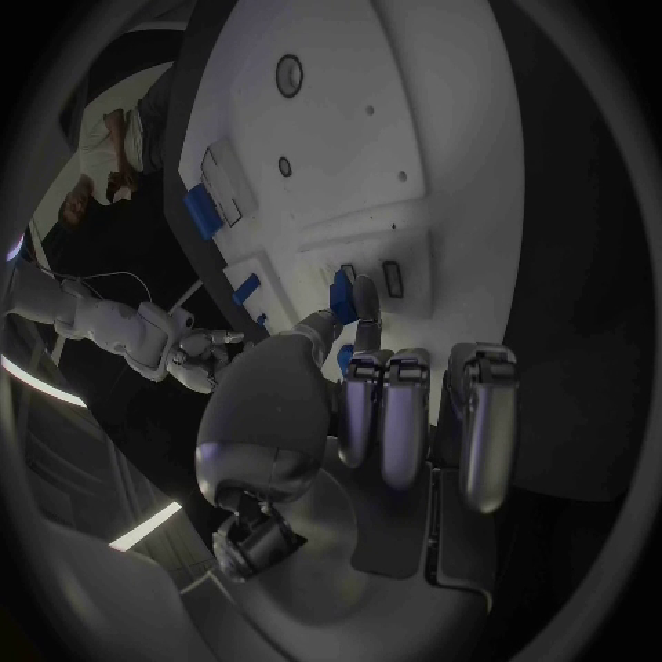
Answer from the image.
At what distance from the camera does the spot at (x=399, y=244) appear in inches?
The distance from the camera to the spot at (x=399, y=244) is 4.1 in.
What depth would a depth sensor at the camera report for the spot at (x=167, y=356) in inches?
The spot at (x=167, y=356) lies at roughly 10.0 in from the camera.
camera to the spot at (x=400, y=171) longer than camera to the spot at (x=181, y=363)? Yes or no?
No.
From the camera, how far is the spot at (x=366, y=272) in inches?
In camera coordinates, the spot at (x=366, y=272) has a depth of 5.2 in.
